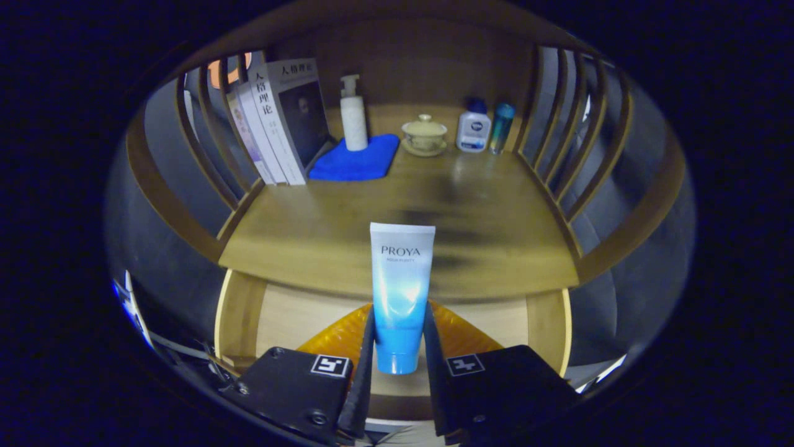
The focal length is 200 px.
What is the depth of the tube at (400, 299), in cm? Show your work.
Actual size ≈ 3.6 cm
Edges: (372, 298), (426, 301)
Apparent size = √((426 − 372)² + (301 − 298)²) = 54 px
Depth = focal length × actual size ÷ apparent size = 200 × 3.6 ÷ 54 = 13.3 cm
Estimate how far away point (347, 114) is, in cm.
29.1
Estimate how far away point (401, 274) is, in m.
0.122
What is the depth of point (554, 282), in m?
0.179
